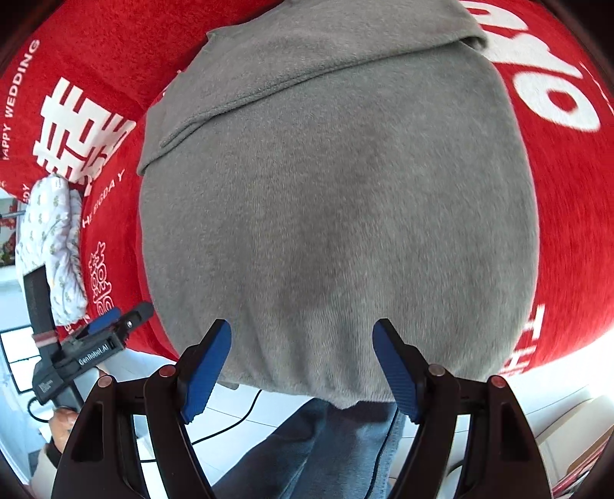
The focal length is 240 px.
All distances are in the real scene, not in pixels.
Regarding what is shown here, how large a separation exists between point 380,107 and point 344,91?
0.033 m

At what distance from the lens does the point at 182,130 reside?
0.219 meters

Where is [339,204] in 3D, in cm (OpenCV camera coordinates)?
(2.4, -3.6, 14.4)

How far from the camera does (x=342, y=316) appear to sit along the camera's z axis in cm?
15.1

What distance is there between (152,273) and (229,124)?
7.88 inches

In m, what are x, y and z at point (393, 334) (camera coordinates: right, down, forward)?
(0.040, 0.031, 0.093)

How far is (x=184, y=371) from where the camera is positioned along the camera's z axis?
73 millimetres

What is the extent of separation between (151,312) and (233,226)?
13.3 cm

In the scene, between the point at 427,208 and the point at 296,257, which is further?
the point at 296,257

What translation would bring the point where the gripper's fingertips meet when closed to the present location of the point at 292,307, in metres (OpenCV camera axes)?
(-0.007, -0.005, 0.037)

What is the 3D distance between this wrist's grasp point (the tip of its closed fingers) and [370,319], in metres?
0.047

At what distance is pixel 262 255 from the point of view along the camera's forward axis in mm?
173

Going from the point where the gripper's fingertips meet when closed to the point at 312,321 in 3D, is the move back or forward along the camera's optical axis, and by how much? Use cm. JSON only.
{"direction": "forward", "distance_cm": 3.2}

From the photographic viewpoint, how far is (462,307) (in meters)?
0.117

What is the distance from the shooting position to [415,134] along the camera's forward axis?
12.0cm

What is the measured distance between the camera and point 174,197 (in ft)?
0.751

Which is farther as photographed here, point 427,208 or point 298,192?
point 298,192

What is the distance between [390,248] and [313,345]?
0.089 meters

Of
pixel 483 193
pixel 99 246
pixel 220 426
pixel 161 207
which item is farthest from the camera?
pixel 220 426

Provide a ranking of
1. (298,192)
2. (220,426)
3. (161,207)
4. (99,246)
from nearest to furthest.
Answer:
(298,192) → (161,207) → (99,246) → (220,426)

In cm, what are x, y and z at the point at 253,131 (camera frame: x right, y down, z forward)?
(-4.0, -11.3, 17.7)

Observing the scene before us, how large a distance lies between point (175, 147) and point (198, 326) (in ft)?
0.701

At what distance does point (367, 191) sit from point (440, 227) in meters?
0.050

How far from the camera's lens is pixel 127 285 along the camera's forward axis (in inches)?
14.13

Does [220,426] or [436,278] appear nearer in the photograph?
[436,278]

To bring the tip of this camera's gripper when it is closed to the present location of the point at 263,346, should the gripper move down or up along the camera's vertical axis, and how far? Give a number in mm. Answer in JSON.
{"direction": "down", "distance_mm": 33}

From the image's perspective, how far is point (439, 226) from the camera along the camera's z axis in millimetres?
119
